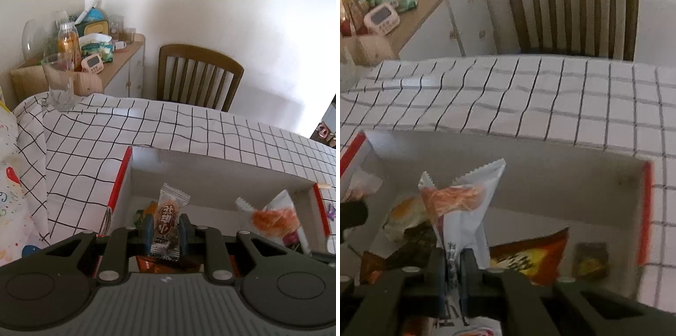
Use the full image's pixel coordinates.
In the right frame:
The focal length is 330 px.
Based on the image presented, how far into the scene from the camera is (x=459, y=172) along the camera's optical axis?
31.2cm

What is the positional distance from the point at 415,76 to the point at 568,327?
529mm

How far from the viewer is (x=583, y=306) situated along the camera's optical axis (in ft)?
0.24

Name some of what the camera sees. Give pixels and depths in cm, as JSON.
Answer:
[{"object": "orange bag", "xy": [529, 257], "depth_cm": 24.5}, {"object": "box", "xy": [568, 187], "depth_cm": 28.2}]

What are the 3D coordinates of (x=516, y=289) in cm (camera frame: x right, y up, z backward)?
(0.3, -3.3, -8.4)

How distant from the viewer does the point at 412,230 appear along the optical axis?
30.0cm

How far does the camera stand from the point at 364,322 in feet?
0.20

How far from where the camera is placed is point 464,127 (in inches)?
16.78

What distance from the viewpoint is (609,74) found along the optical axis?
460 mm

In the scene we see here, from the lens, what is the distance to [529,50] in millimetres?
1127

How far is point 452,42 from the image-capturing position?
80.6 cm

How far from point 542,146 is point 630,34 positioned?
81.4cm

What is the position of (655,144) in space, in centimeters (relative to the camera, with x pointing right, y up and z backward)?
(18.2, 3.0, -36.9)

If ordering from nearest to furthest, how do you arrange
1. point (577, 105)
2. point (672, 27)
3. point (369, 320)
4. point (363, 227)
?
point (369, 320) < point (363, 227) < point (577, 105) < point (672, 27)

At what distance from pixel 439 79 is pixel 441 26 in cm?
32.9

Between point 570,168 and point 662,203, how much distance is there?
13.3 cm

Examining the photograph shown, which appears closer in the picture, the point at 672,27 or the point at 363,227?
the point at 363,227

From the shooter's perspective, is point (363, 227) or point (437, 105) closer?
point (363, 227)
